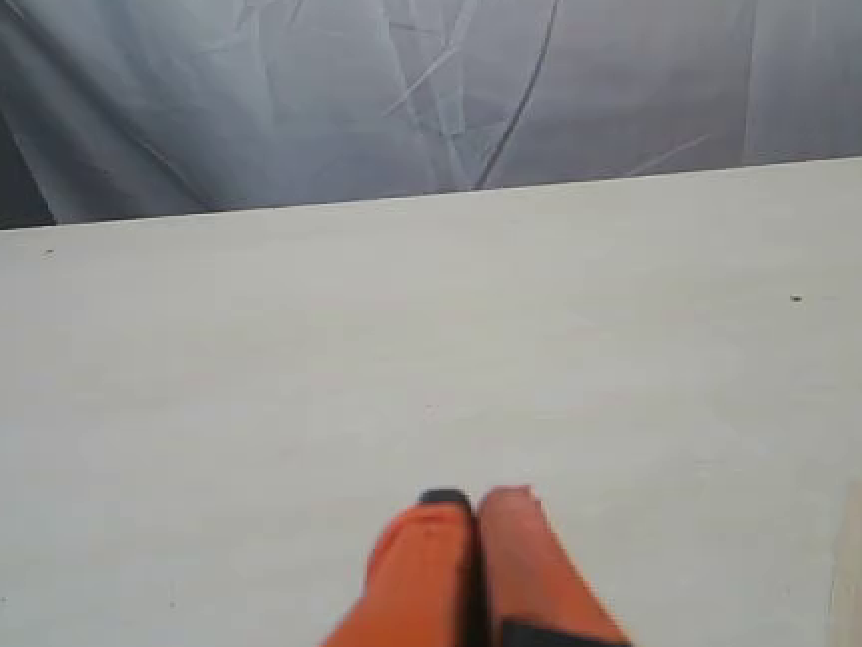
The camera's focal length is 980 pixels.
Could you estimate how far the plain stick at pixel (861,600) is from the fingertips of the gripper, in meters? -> 0.292 meters in a straight line.
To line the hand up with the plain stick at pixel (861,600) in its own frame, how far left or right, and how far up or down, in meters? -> It's 0.142 meters right and 0.159 meters down in the gripper's frame.
